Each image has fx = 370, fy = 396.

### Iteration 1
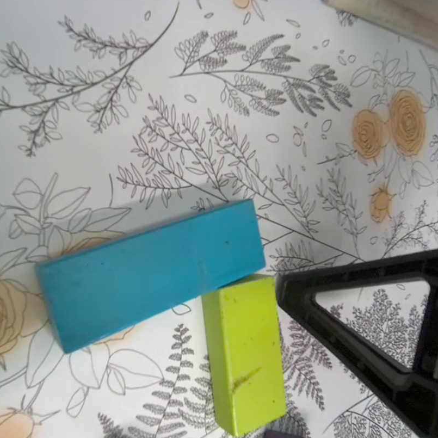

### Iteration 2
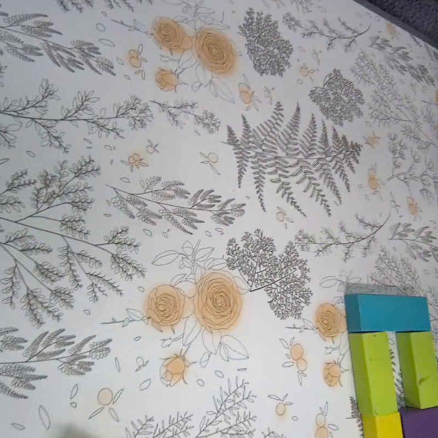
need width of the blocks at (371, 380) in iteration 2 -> Roughly 33 mm.

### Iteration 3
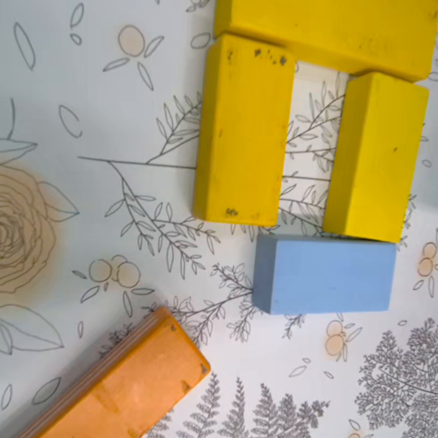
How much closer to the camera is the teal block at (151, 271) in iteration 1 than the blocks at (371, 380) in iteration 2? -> 160 mm.
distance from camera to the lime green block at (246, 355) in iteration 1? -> Roughly 155 mm.
